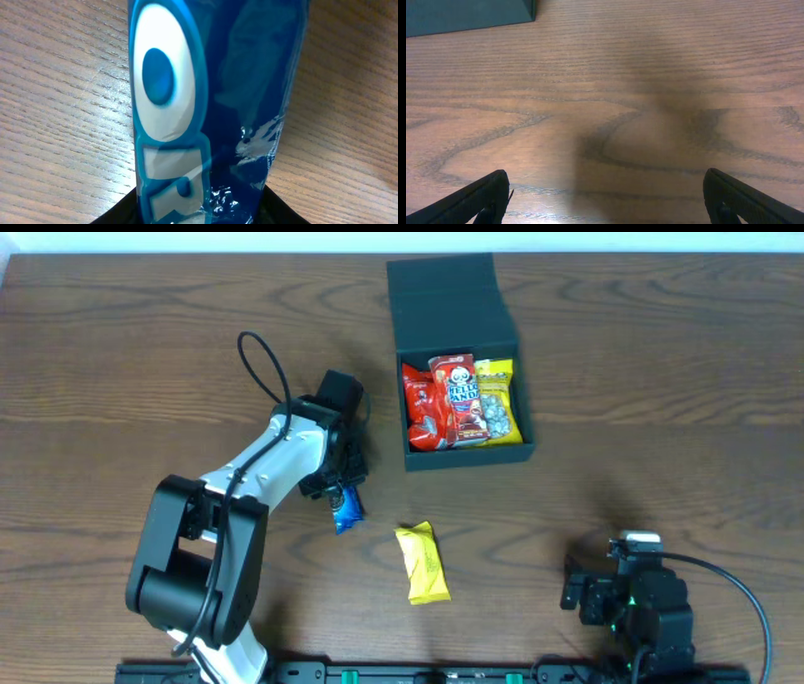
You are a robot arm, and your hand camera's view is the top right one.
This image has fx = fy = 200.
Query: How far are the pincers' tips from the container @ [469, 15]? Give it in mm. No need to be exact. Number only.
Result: 219
